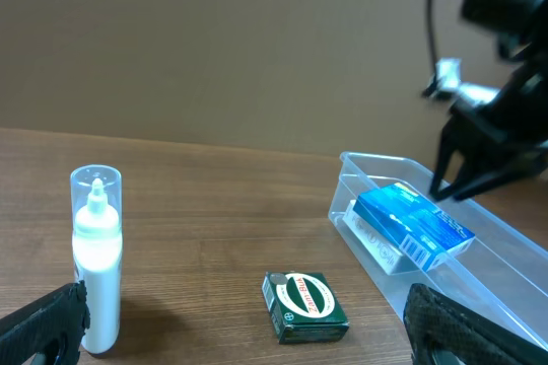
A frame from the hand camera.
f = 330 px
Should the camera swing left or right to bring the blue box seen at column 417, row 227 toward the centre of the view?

right

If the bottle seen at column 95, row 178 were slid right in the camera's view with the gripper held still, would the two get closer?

yes

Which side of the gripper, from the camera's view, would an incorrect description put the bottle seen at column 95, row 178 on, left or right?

right

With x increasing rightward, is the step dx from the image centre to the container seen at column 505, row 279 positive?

yes

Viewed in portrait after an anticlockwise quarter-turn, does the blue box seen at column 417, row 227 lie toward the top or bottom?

top

